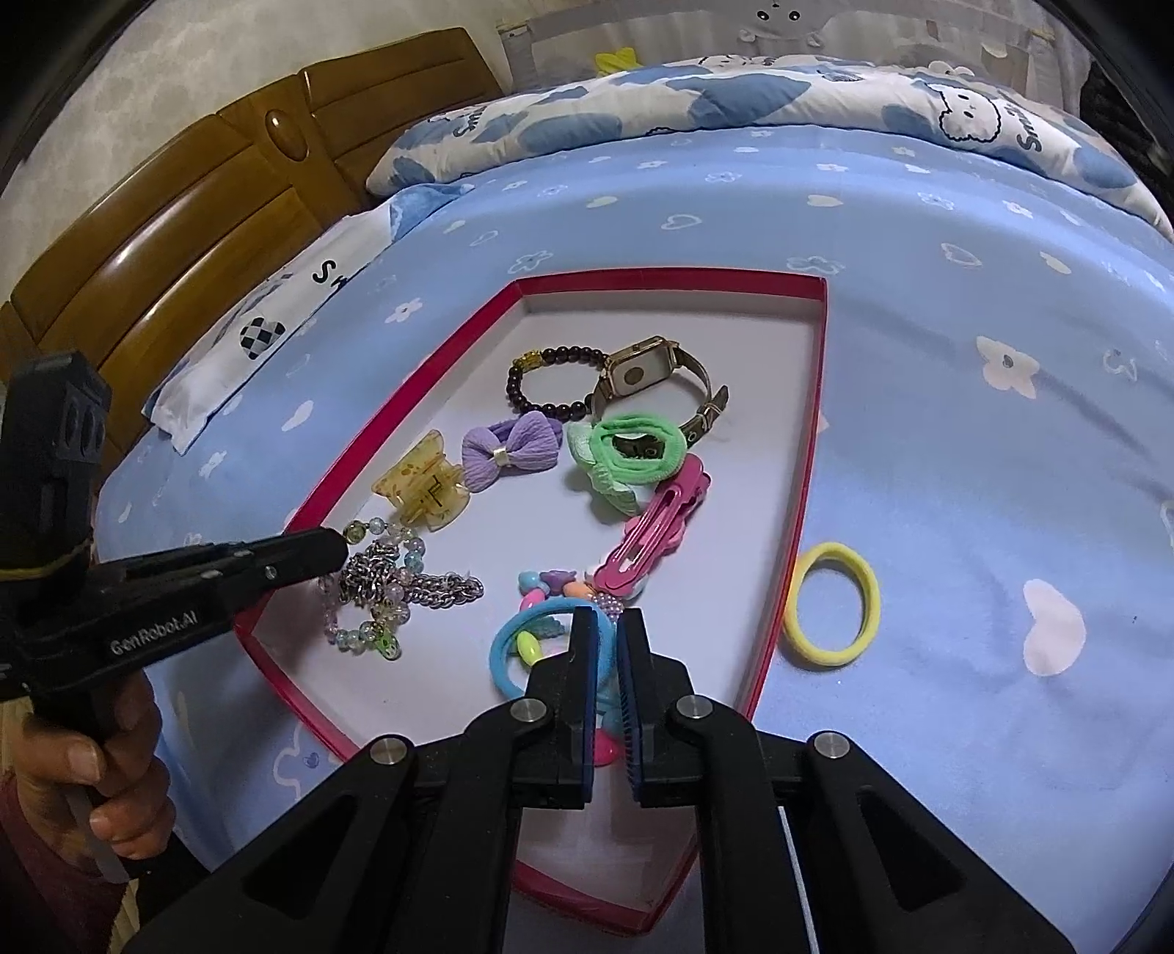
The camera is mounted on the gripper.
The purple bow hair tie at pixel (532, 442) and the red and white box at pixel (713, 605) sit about 105 mm from each other.
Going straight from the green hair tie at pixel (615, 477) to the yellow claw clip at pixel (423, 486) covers 85 mm.
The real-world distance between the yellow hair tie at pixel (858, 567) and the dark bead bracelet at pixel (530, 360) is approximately 203 mm.
